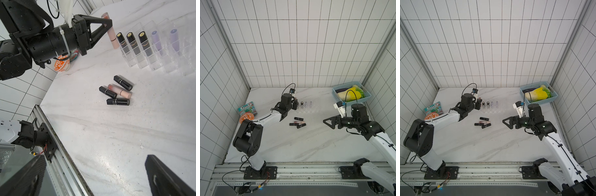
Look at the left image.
<question>Given the gripper's current pointing direction, how far ahead of the fingertips is the pink lipstick at (x=112, y=36)? Spell it out.</question>
<answer>twenty-seven centimetres</answer>
<question>How much lateral travel brings the tool tip in line with the pink lipstick at (x=112, y=36)? Spell it out.</question>
<answer>right: four centimetres</answer>
<question>In the eye-in-hand camera, how far vertically is the pink lipstick at (x=112, y=36) from the gripper's approach line? Spell it out.</question>
<answer>up: nine centimetres</answer>
